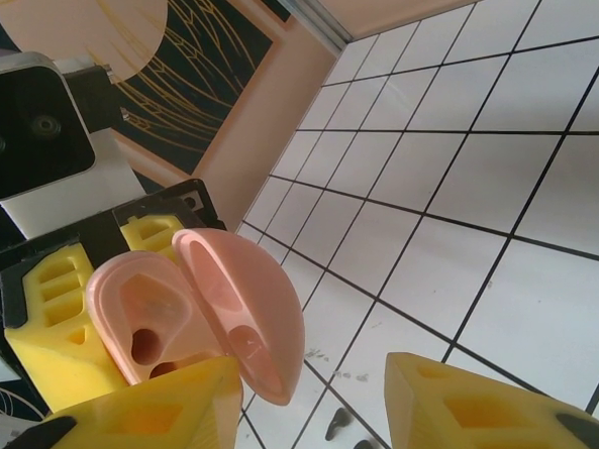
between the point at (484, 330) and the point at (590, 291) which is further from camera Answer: the point at (484, 330)
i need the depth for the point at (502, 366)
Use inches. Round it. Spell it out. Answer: eleven inches
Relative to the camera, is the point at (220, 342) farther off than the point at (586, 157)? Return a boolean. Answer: false
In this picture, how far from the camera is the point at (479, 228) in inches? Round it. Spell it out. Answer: fourteen inches
